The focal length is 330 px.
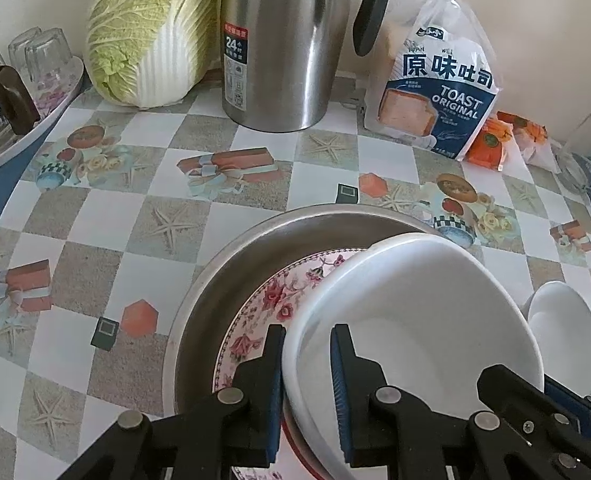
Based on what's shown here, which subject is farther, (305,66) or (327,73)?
(327,73)

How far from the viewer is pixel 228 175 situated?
0.992 ft

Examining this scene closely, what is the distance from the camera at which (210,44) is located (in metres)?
0.311

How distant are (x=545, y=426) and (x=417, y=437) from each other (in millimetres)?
63

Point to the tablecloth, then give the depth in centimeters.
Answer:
(96, 216), 26.4 centimeters

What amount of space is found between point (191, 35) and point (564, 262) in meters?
0.496

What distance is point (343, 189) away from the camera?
30.8 cm

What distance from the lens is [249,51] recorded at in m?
0.264

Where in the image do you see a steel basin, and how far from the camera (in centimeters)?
(202,311), 17.3 centimeters

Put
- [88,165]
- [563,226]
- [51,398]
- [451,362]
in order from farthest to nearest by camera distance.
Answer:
[563,226]
[88,165]
[51,398]
[451,362]

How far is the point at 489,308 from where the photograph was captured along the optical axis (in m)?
0.131

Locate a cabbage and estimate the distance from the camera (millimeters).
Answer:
(149, 20), 225 millimeters

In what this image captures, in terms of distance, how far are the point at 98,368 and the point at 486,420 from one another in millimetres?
246

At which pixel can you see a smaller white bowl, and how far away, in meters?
[562,332], 0.219 meters

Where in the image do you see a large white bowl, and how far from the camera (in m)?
(419, 306), 0.150 m

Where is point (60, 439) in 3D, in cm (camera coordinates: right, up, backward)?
(-18.2, -14.9, -16.2)

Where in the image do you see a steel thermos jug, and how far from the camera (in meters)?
[287, 20], 0.239 meters

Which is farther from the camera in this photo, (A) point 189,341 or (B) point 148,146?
(B) point 148,146

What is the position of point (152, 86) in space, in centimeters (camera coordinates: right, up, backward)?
(-15.3, 16.3, -29.4)

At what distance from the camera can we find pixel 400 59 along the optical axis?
266mm

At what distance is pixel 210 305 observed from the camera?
0.176 m

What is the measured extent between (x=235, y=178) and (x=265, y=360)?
23.2cm

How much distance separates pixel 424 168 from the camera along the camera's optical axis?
1.108 feet
